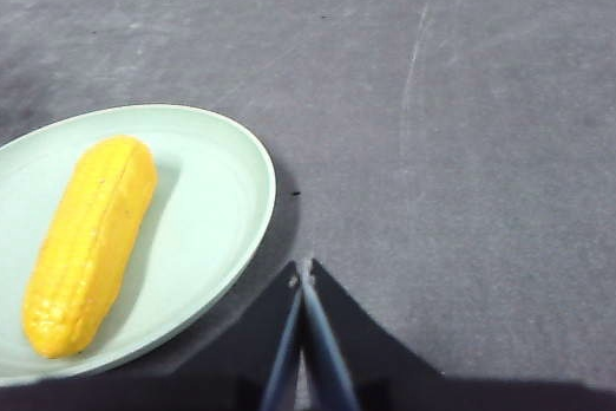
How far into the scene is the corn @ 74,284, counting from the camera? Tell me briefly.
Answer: Approximately 23.3 centimeters.
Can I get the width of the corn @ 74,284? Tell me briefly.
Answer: Approximately 3.8 centimeters.
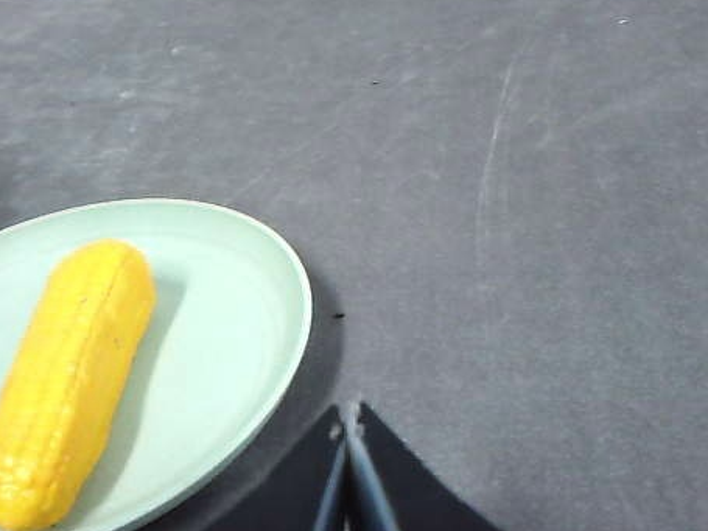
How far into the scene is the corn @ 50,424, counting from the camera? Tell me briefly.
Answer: Approximately 23.5 centimeters.
